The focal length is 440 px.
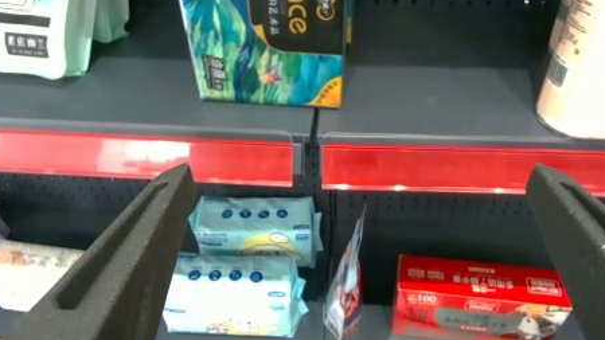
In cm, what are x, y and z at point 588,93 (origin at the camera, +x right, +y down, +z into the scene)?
(23.3, -6.3, 35.4)

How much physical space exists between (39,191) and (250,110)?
0.580 m

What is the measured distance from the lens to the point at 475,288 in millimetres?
604

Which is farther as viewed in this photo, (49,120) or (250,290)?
(250,290)

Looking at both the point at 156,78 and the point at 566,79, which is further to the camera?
the point at 156,78

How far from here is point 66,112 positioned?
0.427 meters

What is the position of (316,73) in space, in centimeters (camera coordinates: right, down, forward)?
(1.3, -8.6, 40.8)

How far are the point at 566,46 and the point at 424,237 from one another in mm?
465

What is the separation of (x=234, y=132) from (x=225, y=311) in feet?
1.136

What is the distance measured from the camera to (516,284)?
0.603 meters

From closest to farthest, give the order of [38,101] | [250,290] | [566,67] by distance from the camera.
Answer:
1. [566,67]
2. [38,101]
3. [250,290]

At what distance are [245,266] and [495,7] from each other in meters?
0.503

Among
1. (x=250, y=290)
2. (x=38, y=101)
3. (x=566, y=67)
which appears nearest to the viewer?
(x=566, y=67)

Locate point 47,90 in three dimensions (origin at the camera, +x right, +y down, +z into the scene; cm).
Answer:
(-25.3, -7.8, 46.4)

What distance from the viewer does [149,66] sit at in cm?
50.1

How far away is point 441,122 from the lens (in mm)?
404

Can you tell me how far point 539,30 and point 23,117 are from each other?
583mm

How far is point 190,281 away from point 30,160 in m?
0.295

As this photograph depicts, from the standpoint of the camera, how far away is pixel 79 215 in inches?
32.99

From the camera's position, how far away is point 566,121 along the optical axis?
0.376 metres

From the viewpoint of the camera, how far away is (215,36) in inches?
15.62

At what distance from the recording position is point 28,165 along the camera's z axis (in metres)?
0.432

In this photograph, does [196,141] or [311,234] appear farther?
[311,234]
